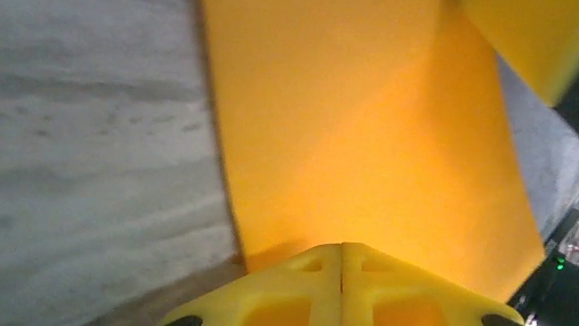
Operator: Which vertical way does the arm shift, in its camera's picture, to aim straight at the sheet @ 338,54?
Robot: up
Operator: Along the approach axis, how far is the sheet @ 338,54 ahead of the jaws? (Unit: centimeters)
Robot: 1.8 cm
